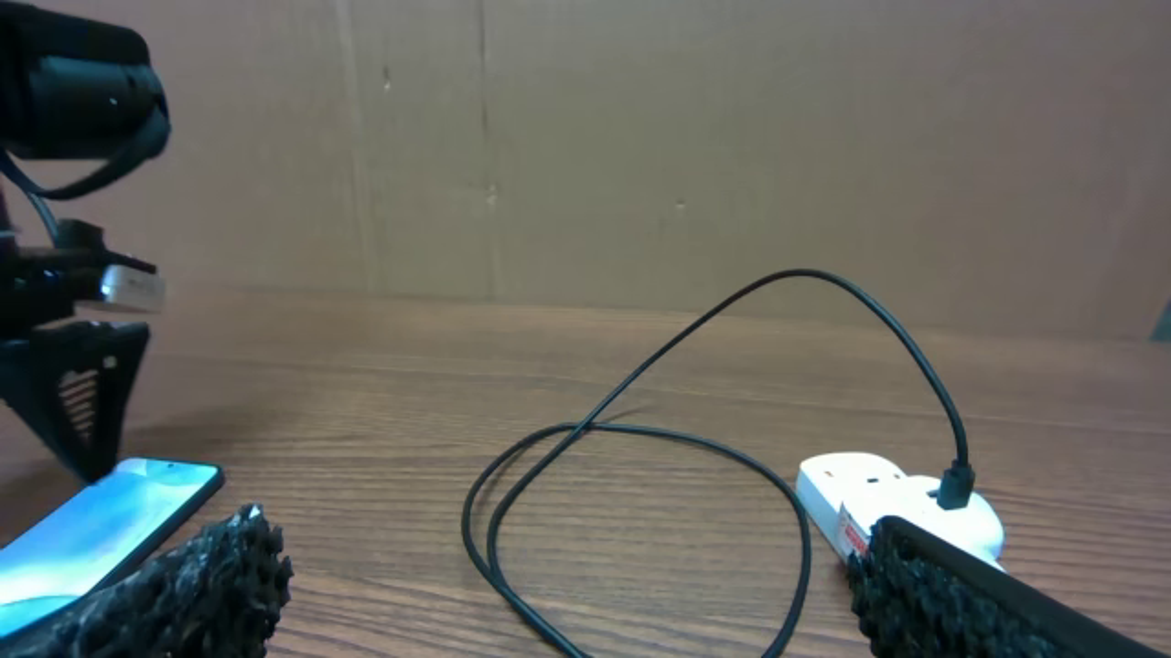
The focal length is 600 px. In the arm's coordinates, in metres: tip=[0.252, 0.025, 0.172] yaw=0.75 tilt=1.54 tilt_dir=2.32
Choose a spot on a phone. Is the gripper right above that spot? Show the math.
Phone: pixel (83, 549)
Where the gripper would land: below the picture
Error right in the picture ≈ -0.270 m
Error up in the picture ≈ 0.161 m
Picture right, in the arm's axes = (cos(yaw), sin(yaw)) = (cos(0.75), sin(0.75)) = (0.732, 0.682)
Picture up, in the arm's axes = (-sin(yaw), cos(yaw)) = (-0.682, 0.732)
Move = error right * picture right + error up * picture up = -0.270 * (0.732, 0.682) + 0.161 * (-0.682, 0.732) = (-0.307, -0.066) m
Target = tip + move = (0.252, 0.025) + (-0.307, -0.066) = (-0.055, -0.041) m
Distance to move = sqrt((-0.307)^2 + (-0.066)^2) = 0.314 m
Lined up (within 0.02 m)? 0.314 >= 0.02, so no
